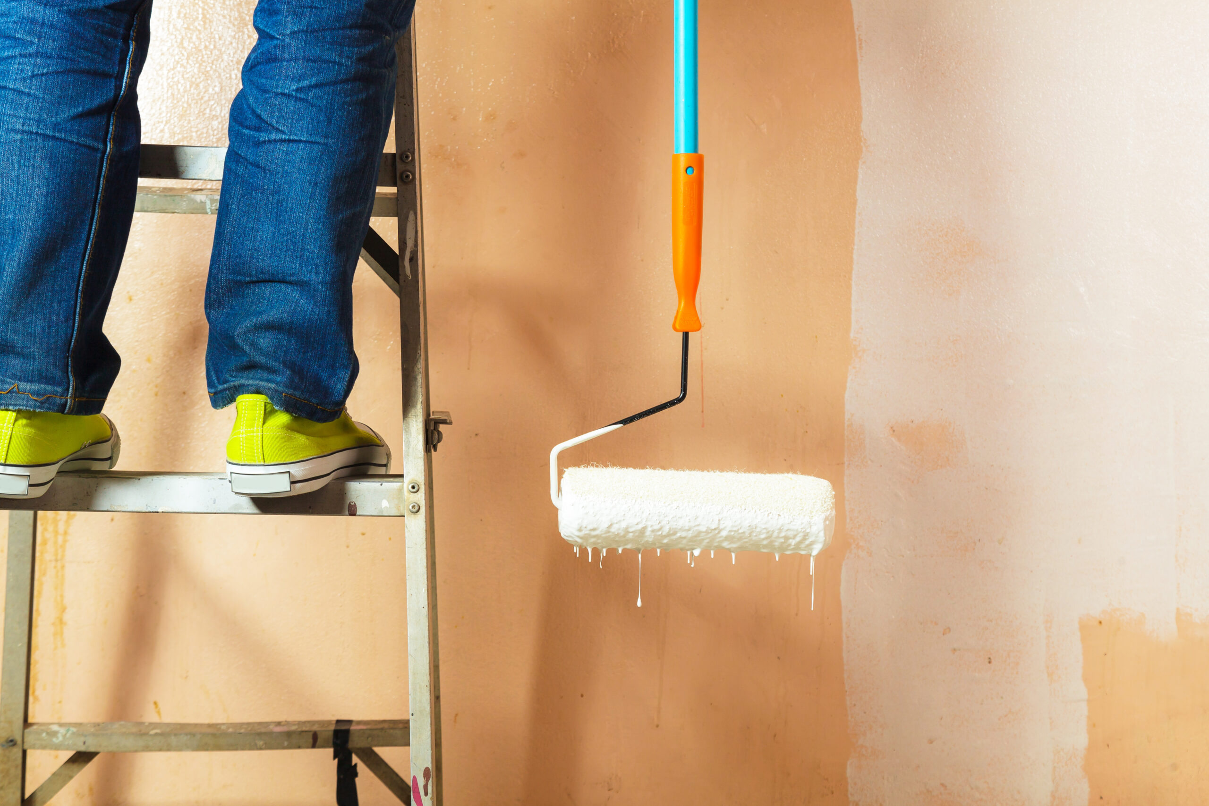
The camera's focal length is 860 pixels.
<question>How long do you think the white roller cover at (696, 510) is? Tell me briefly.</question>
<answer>Approximately 9.5 inches.</answer>
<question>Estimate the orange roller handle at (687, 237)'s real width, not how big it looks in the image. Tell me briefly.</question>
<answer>Somewhere near 1.0 inches.</answer>
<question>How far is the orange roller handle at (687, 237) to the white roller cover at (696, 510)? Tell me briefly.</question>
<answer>roughly 9.9 inches</answer>
